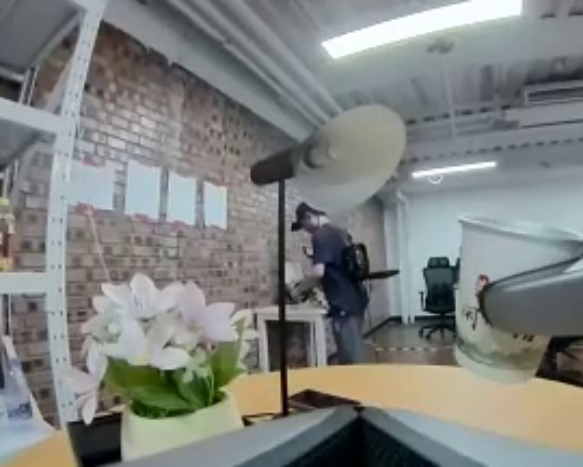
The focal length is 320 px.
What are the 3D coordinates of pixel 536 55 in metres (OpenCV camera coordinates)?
(1.909, -1.496, 2.000)

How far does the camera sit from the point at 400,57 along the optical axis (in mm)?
2488

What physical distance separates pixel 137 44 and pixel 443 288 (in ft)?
14.108

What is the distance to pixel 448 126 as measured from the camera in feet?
11.779

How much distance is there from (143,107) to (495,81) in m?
3.249

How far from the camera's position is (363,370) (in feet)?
2.602

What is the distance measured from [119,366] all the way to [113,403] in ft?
5.036

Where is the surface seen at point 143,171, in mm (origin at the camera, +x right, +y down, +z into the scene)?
(-806, -334, 1739)

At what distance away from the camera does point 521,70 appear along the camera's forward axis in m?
2.571

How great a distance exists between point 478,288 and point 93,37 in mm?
1195

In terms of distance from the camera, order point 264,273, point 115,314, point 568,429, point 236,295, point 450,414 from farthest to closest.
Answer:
point 264,273
point 236,295
point 450,414
point 568,429
point 115,314

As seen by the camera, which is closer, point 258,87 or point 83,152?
point 83,152

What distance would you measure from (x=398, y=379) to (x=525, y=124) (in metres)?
3.724

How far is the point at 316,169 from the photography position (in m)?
0.444

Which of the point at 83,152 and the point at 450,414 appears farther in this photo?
the point at 83,152

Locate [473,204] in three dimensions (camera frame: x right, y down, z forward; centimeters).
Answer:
(267.6, -46.0, 433.0)

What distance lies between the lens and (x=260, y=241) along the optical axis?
257.6 cm

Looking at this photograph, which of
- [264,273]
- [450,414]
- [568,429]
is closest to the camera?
[568,429]

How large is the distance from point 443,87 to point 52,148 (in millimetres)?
3443

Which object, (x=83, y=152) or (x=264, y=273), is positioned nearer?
(x=83, y=152)

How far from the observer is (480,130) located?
3.407 meters

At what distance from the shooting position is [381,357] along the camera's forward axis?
337.2 cm

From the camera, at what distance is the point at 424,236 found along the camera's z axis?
15.652ft
